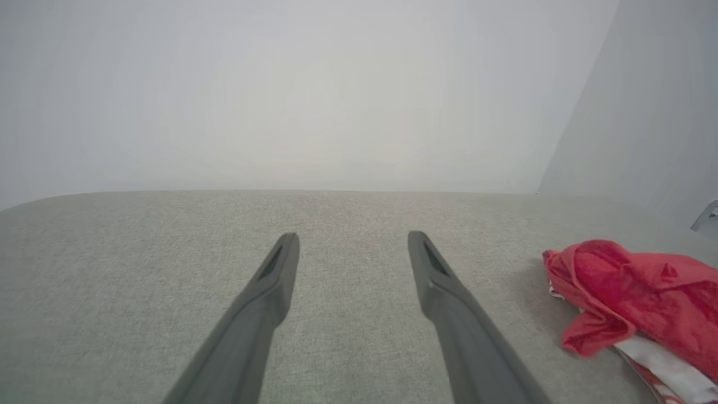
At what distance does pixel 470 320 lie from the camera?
6.6cm

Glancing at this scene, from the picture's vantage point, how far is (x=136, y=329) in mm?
187

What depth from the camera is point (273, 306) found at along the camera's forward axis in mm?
77

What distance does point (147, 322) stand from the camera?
0.633ft

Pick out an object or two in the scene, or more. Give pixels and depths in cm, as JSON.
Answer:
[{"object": "garment", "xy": [645, 292], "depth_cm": 18.8}]

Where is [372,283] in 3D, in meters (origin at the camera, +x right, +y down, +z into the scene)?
(0.011, 0.081, 0.239)

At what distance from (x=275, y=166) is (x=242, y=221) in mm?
238

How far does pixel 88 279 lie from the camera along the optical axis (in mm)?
222

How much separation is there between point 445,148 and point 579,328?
457mm

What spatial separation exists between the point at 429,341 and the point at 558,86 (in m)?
0.671

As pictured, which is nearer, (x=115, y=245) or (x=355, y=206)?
(x=115, y=245)

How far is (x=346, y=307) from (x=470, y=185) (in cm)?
54.9

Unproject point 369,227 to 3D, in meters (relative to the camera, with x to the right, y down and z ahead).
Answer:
(0.011, 0.043, 0.318)

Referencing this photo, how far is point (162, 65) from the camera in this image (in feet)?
1.387

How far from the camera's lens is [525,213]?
0.394 metres

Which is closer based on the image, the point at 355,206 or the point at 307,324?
the point at 307,324

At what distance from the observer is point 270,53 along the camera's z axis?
1.473 feet

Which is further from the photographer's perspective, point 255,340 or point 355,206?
point 355,206
